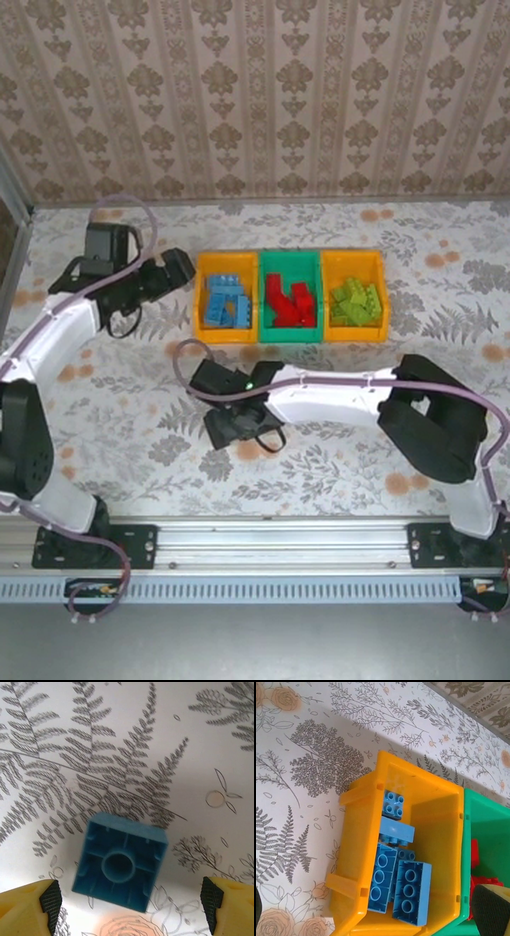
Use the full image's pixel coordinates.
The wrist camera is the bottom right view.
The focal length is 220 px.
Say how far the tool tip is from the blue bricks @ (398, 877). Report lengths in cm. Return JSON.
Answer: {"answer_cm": 16}
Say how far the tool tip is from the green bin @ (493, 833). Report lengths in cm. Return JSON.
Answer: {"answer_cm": 29}
